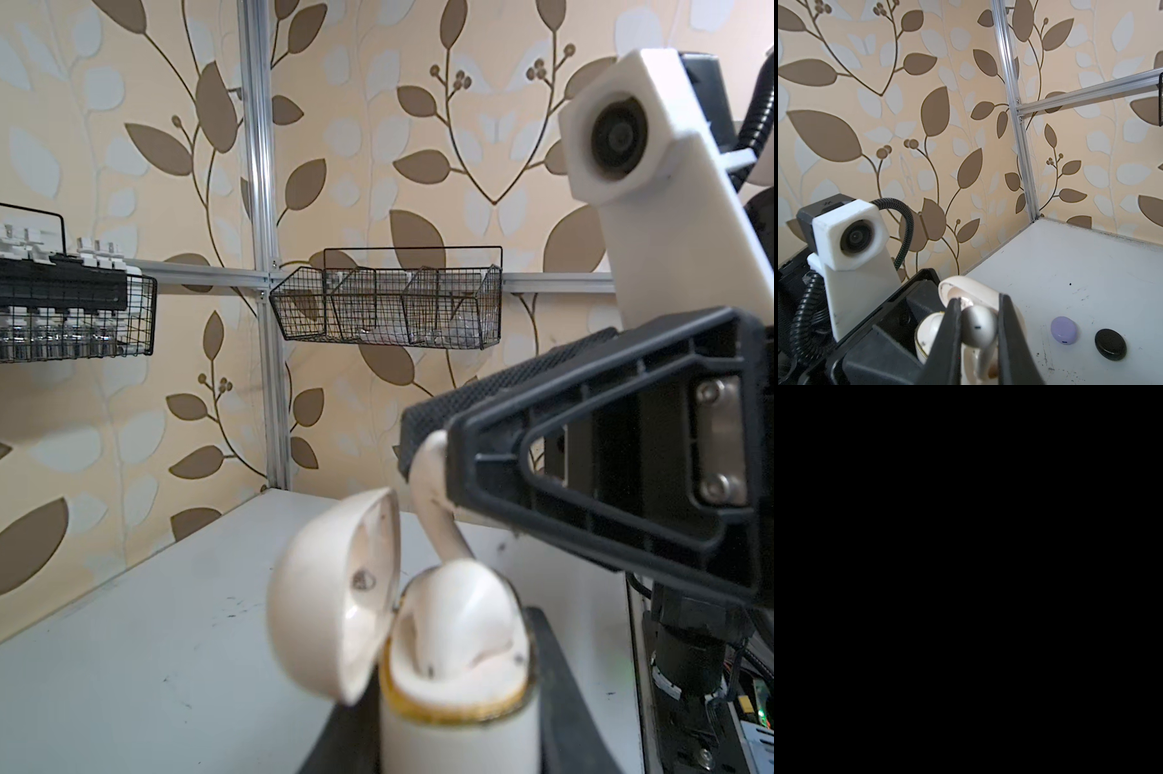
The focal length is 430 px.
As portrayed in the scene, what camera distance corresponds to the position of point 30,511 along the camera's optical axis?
2.083 ft

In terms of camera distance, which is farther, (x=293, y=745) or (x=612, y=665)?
(x=612, y=665)

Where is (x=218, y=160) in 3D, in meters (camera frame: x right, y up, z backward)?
(-0.296, 0.386, -0.851)

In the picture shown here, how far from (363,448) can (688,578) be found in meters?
0.860

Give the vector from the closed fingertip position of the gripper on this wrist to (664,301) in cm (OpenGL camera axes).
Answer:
(7.6, 7.7, -3.7)

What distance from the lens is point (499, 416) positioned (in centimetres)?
7.9

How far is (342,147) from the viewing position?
845 mm

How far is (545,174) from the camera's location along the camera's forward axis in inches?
26.75

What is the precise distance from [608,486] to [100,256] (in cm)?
56.7

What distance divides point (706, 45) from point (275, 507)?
1011mm

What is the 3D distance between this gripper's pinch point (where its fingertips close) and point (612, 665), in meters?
0.492

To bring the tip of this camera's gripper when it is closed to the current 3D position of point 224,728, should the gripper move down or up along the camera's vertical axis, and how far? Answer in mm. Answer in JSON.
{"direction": "down", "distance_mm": 250}

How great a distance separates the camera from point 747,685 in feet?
1.323

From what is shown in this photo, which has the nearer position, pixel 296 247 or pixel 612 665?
pixel 612 665

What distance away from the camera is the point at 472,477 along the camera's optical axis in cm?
7.6

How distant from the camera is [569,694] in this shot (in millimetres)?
59

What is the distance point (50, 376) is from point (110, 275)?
21.0 centimetres

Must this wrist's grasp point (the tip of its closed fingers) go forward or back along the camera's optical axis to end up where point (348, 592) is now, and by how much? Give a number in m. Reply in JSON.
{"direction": "back", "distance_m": 0.022}

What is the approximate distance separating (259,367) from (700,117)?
927mm

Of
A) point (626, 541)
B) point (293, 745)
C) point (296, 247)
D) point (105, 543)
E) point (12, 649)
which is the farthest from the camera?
point (296, 247)

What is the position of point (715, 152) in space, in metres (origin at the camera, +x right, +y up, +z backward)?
(0.092, 0.062, -0.107)

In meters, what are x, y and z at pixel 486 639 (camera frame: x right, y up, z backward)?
(0.015, -0.034, -0.061)

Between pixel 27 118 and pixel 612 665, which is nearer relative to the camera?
pixel 612 665

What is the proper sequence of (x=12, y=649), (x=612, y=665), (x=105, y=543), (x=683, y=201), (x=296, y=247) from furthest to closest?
(x=296, y=247)
(x=105, y=543)
(x=12, y=649)
(x=612, y=665)
(x=683, y=201)

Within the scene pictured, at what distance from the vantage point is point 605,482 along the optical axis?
11.2 cm

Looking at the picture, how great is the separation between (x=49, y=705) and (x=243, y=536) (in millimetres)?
316

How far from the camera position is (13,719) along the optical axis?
484 millimetres
